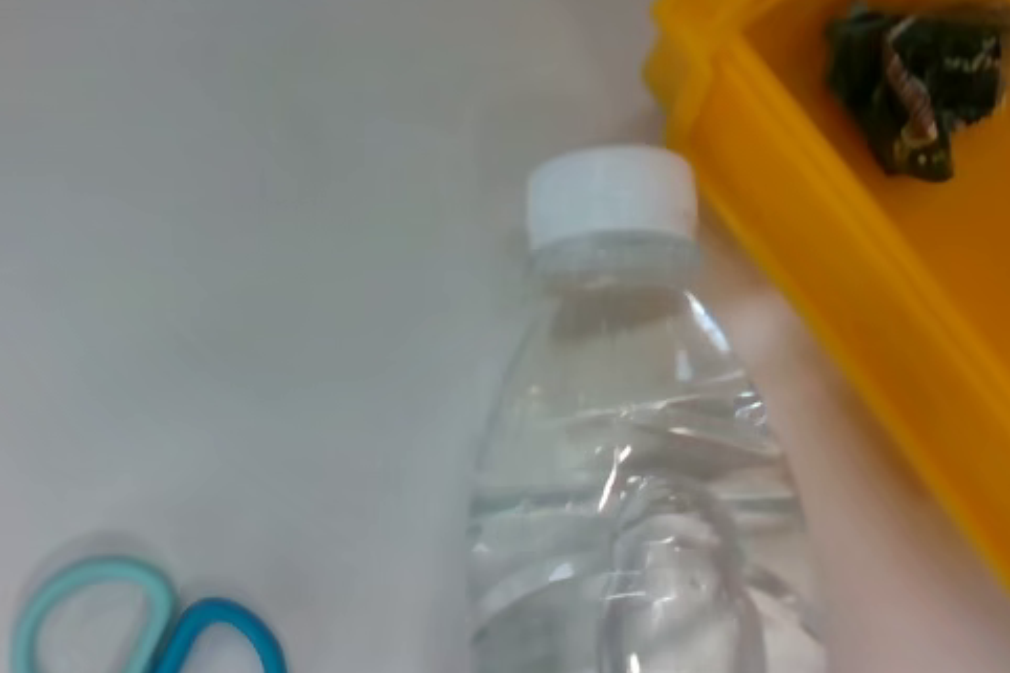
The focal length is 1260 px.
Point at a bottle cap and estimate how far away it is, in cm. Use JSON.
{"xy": [604, 189], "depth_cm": 24.0}
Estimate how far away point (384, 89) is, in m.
0.28
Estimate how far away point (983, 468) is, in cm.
22.0
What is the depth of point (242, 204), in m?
0.27
